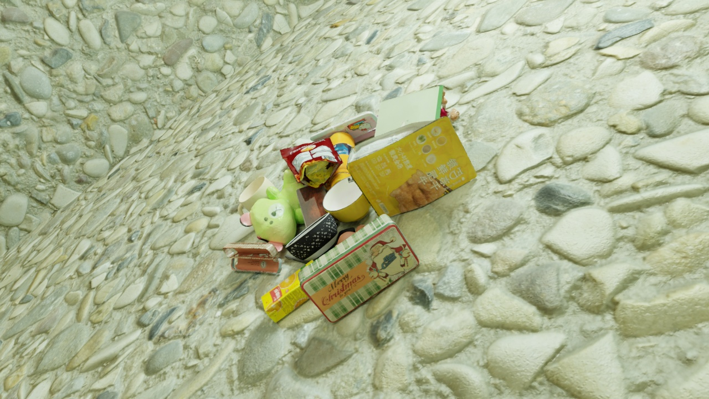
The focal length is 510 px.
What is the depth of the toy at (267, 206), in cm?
126.2
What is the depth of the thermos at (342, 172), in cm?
130.6
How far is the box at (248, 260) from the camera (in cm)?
120.3
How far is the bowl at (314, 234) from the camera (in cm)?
110.0
